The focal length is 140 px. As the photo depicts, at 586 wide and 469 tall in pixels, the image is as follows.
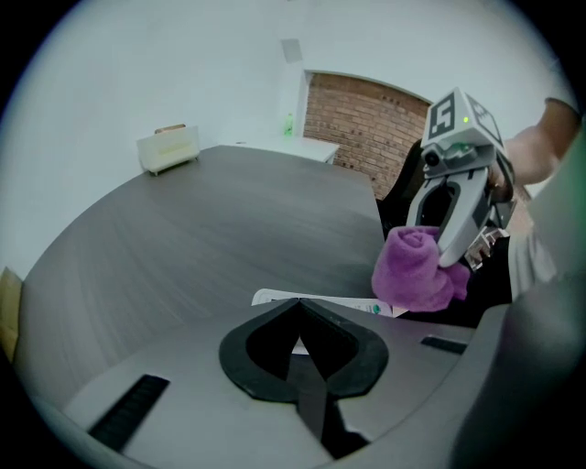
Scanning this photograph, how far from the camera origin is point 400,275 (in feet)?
0.29

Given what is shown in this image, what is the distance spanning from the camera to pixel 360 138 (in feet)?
3.79

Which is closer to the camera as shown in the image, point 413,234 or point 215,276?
point 413,234

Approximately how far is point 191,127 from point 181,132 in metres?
0.04

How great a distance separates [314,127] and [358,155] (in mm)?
536

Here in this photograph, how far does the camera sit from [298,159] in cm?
52.4

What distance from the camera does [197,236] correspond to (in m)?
0.17

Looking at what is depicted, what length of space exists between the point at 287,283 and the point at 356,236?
0.453 ft

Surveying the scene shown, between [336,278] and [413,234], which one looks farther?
[336,278]

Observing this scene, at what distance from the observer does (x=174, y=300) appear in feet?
0.35

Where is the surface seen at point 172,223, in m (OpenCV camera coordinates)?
(-0.205, -0.013, 0.184)

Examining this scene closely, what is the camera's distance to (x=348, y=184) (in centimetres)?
38.7

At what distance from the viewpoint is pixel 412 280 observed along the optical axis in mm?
84

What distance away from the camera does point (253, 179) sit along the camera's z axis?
0.33 meters

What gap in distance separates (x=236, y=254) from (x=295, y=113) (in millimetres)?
1414

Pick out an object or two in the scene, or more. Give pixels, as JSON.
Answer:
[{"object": "remote control", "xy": [352, 305]}]

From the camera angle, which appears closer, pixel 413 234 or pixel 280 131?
pixel 413 234

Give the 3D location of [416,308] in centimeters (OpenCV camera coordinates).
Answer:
(10.3, 6.6, 8.7)
